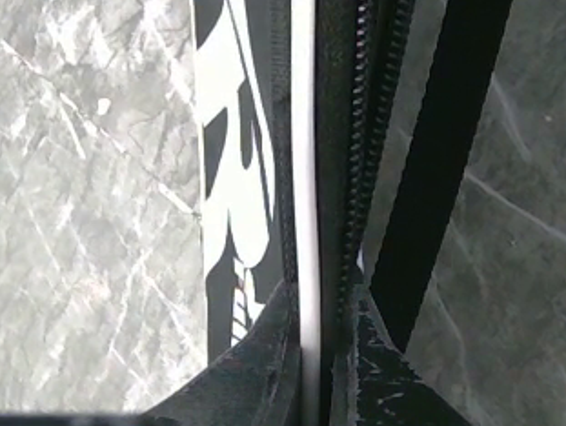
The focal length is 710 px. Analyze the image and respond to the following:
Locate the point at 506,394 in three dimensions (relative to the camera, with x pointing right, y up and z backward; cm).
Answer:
(7.9, -6.4, -24.4)

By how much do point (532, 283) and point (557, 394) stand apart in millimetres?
39

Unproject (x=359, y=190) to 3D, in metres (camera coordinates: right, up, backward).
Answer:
(0.014, 0.004, -0.132)

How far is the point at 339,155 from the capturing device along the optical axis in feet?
0.421

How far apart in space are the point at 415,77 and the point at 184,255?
4.53 inches

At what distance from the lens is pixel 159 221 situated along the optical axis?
0.971ft

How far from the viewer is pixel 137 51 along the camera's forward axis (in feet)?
0.988

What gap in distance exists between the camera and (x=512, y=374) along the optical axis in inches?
9.59

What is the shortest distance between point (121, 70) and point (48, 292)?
3.90 inches

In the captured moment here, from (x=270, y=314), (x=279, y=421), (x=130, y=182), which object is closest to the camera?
(x=279, y=421)

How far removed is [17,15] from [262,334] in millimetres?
263

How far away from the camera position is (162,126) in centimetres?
29.6

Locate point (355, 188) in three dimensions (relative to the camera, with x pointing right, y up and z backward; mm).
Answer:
(14, 5, -131)

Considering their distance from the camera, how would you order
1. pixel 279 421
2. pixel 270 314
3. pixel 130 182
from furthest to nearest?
1. pixel 130 182
2. pixel 270 314
3. pixel 279 421

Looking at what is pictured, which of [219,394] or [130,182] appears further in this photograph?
[130,182]

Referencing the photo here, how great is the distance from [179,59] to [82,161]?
0.060m

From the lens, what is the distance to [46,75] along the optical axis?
31.7 cm

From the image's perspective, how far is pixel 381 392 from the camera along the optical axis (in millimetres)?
87

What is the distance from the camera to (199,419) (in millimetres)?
79

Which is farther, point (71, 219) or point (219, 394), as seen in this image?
point (71, 219)

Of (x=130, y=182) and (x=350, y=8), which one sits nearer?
(x=350, y=8)

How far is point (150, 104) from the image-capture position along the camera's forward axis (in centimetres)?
29.8

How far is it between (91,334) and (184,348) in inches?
1.71
